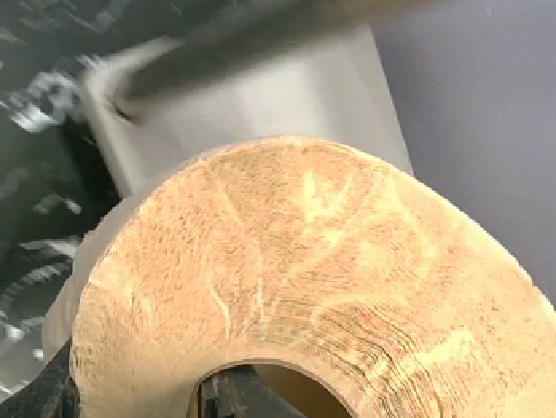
1. State how much farther from the camera pixel (459, 70) is than pixel (305, 21).
about 22.1 centimetres
2. Please tell me the depth of pixel (11, 248) as seen from the camera.
about 34.3 centimetres
3. What's the straight distance from pixel (176, 206) over to pixel (470, 410)?
about 7.5 centimetres
4. What is the Euclidean distance between pixel (375, 55) and pixel (161, 291)?
about 35.2 centimetres
5. What's the spatial distance between pixel (459, 70) and pixel (11, 248)?
about 29.8 centimetres
6. Estimate how far from the lens pixel (176, 206) is.
about 11.1 centimetres
7. Is pixel (161, 291) at less than 7 centimetres from the camera? Reply YES or NO.
NO
8. For this image, determine the depth of pixel (470, 410).
about 13.2 centimetres
